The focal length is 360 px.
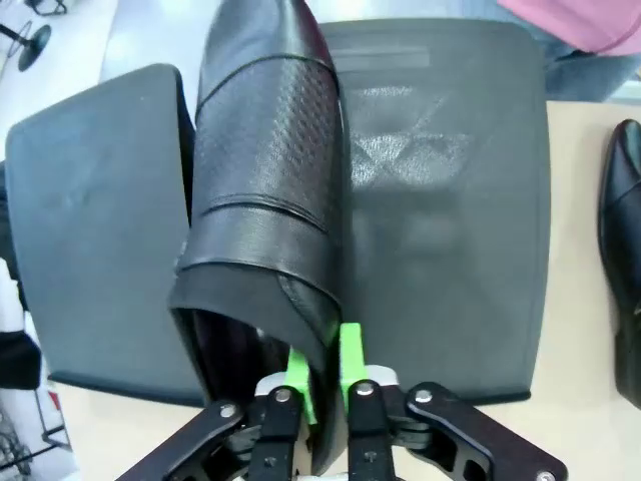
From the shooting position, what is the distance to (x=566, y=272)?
0.273 meters

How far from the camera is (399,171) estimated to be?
20.2 centimetres

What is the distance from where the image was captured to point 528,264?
0.201 m

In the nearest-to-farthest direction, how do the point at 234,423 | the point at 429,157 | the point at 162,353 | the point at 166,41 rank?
the point at 234,423 → the point at 429,157 → the point at 162,353 → the point at 166,41

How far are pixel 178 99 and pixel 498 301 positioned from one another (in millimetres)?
241

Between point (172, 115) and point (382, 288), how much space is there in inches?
6.72

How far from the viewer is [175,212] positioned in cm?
22.1

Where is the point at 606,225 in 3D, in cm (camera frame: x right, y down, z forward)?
(25.7, -1.9, 25.7)

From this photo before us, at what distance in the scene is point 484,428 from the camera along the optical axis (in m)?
0.085

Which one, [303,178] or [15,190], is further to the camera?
[15,190]

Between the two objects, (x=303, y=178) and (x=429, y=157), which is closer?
(x=303, y=178)

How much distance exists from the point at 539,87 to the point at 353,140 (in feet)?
0.403

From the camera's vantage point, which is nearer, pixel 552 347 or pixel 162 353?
pixel 162 353

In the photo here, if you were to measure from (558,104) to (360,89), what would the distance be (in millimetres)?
227

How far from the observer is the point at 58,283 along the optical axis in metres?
0.252

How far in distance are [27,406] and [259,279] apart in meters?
2.396

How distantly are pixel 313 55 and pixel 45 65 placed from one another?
244.0cm

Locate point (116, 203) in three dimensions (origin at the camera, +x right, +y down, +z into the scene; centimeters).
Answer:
(-14.5, -3.1, 22.7)

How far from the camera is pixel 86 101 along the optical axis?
0.219 m

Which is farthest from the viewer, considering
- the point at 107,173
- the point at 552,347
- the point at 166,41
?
the point at 166,41

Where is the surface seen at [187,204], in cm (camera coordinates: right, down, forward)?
(-8.6, -2.7, 22.0)

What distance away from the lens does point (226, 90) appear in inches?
5.59

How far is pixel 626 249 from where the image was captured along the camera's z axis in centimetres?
23.3
